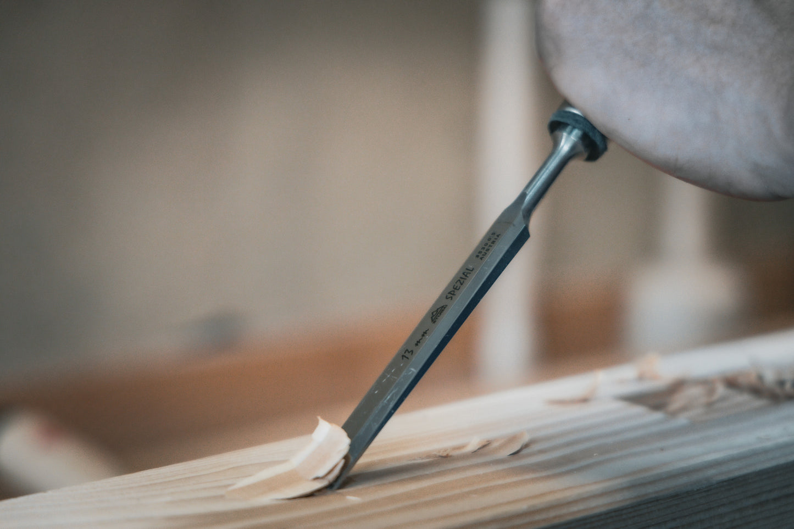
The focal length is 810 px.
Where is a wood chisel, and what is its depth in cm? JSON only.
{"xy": [467, 283], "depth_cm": 26.3}
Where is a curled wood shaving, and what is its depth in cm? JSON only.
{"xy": [299, 468], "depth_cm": 25.9}
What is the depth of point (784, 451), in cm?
26.5
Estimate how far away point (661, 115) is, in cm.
26.5
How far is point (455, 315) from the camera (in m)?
0.260
